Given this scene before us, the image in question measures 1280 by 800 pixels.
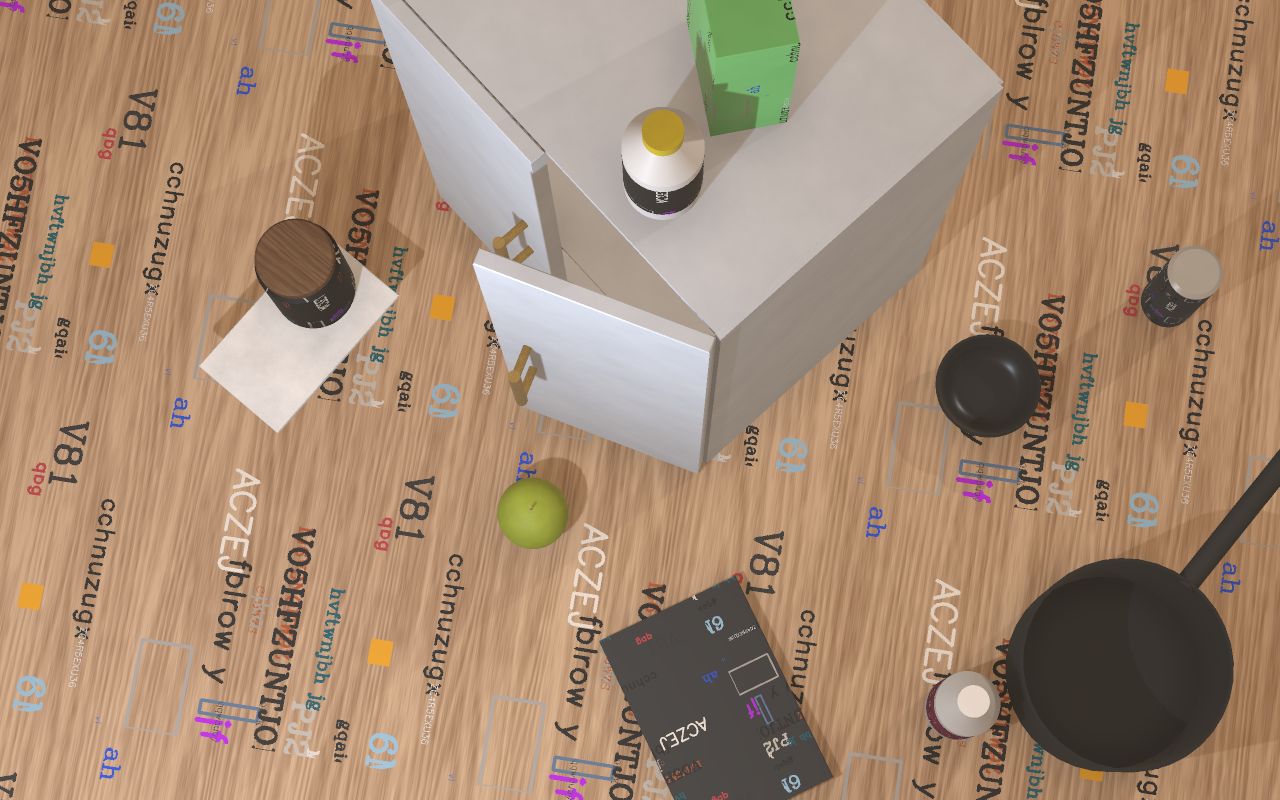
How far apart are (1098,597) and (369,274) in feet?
2.587

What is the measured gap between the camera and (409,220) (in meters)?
2.364

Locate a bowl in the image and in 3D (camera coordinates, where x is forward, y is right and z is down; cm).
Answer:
(988, 385), at (232.3, 35.1, -1.5)

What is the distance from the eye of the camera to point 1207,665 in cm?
224.1

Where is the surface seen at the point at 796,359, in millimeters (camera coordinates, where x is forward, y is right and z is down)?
(2173, 147, -38)

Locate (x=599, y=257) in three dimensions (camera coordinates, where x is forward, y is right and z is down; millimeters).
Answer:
(2043, -36, -126)

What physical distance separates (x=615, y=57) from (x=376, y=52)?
688 millimetres

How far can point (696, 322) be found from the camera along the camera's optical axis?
2032 mm

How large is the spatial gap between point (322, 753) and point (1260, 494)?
937mm

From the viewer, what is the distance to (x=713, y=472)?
2.314 m

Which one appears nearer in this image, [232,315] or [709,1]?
[709,1]

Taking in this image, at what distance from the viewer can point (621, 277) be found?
6.692 feet

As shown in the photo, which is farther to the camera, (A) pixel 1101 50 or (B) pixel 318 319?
(A) pixel 1101 50

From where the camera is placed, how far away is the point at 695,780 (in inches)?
88.36

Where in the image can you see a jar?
(304,273)

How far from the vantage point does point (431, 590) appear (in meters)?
2.295

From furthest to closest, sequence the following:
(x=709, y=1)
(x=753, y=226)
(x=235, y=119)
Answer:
1. (x=235, y=119)
2. (x=753, y=226)
3. (x=709, y=1)

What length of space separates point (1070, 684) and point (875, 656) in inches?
7.58

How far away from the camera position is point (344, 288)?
221.1 cm
